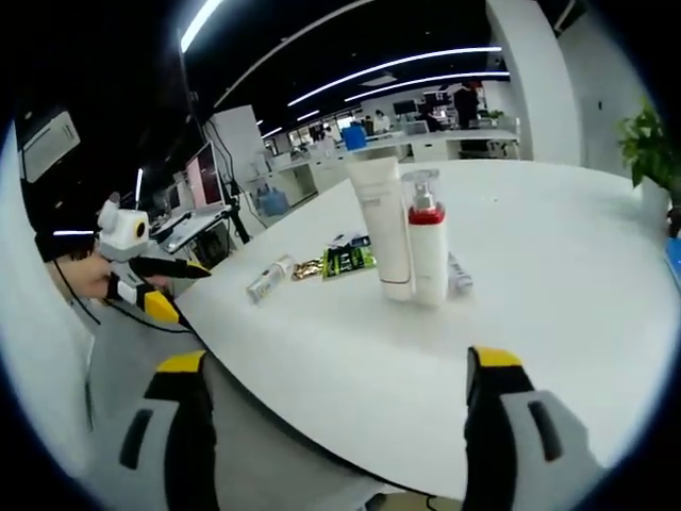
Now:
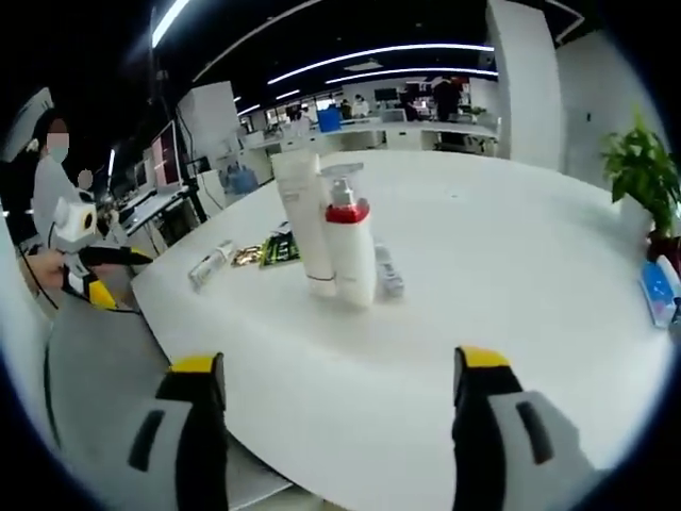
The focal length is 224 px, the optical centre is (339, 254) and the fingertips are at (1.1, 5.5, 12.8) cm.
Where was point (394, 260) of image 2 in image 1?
[458, 261]
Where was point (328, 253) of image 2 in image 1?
[407, 255]
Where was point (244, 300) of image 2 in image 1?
[313, 311]
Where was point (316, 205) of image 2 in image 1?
[398, 209]
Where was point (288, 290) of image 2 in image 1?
[358, 297]
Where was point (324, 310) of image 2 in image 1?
[397, 312]
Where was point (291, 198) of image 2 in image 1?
[371, 203]
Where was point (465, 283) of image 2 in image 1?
[521, 277]
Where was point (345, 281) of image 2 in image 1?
[422, 281]
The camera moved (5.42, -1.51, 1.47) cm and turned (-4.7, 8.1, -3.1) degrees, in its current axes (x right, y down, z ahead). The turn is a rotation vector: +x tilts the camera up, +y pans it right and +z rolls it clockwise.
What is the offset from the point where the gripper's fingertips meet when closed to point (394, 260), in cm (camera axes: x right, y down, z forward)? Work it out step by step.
Match in image 1: (458, 261)
Lens distortion: too large to triangulate
Depth ≈ 32.9 cm
Right of the camera ≈ 8.3 cm
Down from the camera ≈ 1.0 cm
Offset = (right, down, depth) − fingertips = (8.3, 1.0, 32.9) − (1.1, 5.5, 12.8) = (7.2, -4.5, 20.1) cm
Between the fingers? no
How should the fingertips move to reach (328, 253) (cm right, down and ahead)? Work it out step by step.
Match in image 1: (407, 255)
Lens distortion: small
With the camera's turn undone = (407, 255) rotated by (4.7, -8.1, 3.1) degrees = (374, 240)
Disparity in x = 374 − 328 = 46 px
Pixels from centre = 374 − 339 = 35 px
Depth = (focal length × move right − pixels from centre × move ahead) / disparity = (224 × 5.42 − 35 × 1.47) / 46 = (1214.08 − 51.45) / 46 = 1162.63 / 46 = 25.3 cm
Right of the camera = (x − centre x) × depth / focal length = (328 − 339) × 25.3 / 224 = -1.2 cm
Down from the camera = (y − centre y) × depth / focal length = (253 − 254) × 25.3 / 224 = -0.1 cm
Offset = (right, down, depth) − fingertips = (-1.2, -0.1, 25.3) − (1.1, 5.5, 12.8) = (-2.3, -5.6, 12.5) cm
Between the fingers? no
